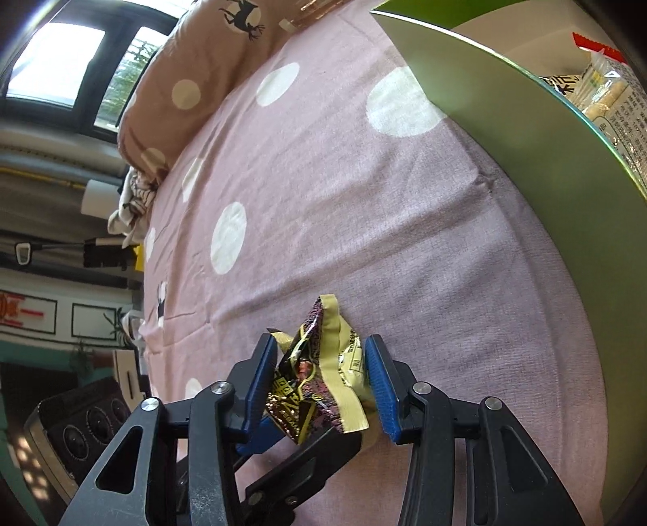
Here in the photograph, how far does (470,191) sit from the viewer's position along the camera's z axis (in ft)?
0.336

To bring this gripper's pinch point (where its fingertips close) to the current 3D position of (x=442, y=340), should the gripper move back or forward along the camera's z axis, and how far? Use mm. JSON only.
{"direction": "back", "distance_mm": 25}

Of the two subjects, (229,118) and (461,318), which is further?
(229,118)

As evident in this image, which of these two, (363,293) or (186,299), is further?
(186,299)

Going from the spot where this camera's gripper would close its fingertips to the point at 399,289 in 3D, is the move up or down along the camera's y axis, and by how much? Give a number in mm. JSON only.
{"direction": "up", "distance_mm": 30}

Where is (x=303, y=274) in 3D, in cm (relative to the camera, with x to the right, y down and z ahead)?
(-1.2, -0.2, 16.6)

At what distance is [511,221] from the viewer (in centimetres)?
8.8

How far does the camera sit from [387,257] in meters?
0.129

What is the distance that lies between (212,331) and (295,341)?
15.5cm

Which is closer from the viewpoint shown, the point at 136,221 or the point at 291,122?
the point at 291,122

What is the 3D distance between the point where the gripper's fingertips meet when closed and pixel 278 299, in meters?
0.062

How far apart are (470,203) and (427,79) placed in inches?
2.81

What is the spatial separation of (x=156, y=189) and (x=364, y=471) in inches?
28.61

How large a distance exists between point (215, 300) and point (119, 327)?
2.390 m

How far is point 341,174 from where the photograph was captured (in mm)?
157

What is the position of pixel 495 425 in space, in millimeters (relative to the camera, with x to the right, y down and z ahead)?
(54, 46, 53)

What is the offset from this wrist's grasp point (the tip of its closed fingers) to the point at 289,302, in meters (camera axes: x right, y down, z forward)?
(-0.023, -0.019, 0.041)

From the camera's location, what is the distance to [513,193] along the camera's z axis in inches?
3.47

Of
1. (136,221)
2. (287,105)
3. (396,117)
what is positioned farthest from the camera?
(136,221)

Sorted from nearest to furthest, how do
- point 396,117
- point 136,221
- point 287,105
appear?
point 396,117
point 287,105
point 136,221

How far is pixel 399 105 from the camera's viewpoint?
133 millimetres

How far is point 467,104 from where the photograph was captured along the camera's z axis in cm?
7.6

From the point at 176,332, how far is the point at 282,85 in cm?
34.2

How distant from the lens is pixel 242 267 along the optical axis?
214mm

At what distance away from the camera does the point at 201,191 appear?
0.302 m

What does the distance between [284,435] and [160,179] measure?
0.653 m

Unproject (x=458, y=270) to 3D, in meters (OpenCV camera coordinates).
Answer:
(0.063, -0.003, 0.104)
